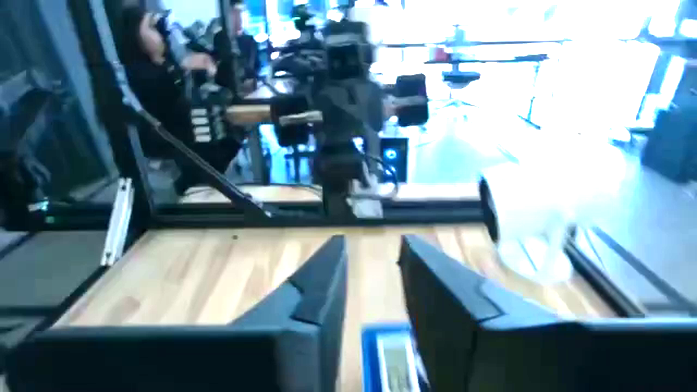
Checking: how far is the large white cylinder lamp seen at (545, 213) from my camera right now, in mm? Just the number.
466

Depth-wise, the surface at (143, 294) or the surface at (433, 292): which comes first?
surface at (433, 292)

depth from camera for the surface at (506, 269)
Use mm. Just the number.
539

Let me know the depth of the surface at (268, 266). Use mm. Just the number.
564

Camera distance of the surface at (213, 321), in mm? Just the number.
460

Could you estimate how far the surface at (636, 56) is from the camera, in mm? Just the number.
3244

